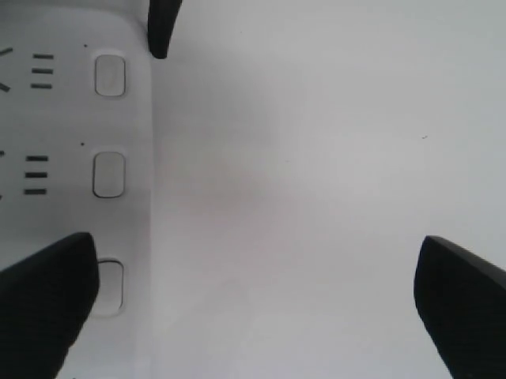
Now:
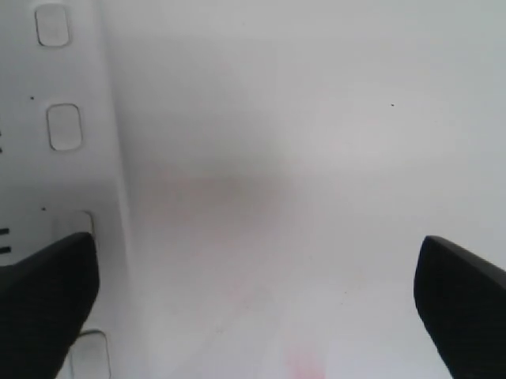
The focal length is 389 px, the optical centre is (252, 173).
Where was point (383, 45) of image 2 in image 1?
[416, 189]
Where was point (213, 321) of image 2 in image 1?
out of view
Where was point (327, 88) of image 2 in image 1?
[359, 230]
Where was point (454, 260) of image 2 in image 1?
on the gripper
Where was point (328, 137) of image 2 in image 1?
[356, 282]
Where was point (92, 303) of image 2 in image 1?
on the gripper
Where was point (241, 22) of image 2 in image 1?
[282, 156]
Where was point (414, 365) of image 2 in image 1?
out of view
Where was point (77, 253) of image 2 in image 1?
on the gripper
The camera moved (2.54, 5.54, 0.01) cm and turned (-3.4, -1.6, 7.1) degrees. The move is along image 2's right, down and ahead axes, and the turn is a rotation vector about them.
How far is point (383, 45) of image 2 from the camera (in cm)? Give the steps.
In image 1: (416, 189)
Lens distortion: small
Without the rotation = (416, 189) rotated by (3.4, 1.6, -7.1) degrees = (428, 145)
Parallax in y = 145 - 45 = 100 px
Pixels from centre = 145 - 173 = -28 px
Depth = (focal length * move down - pixels from centre * move ahead) / parallax = (389 * 5.54 - (-28) * 0.01) / 100 = (2155.06 - (-0.28)) / 100 = 2155.34 / 100 = 21.6 cm
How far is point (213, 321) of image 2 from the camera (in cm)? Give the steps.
In image 1: out of view, so can't triangulate
Estimated depth ~ 17.5 cm
